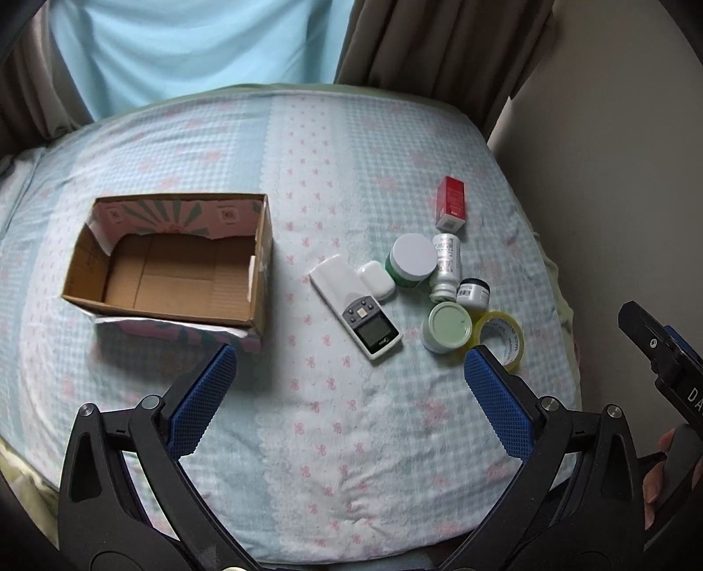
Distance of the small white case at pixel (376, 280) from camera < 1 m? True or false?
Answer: True
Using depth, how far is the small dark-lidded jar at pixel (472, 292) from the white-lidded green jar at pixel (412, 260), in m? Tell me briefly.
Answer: ~0.107 m
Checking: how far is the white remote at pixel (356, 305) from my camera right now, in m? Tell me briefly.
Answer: About 0.378 m.
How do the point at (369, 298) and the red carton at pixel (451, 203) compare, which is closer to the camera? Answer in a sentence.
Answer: I'd say the point at (369, 298).
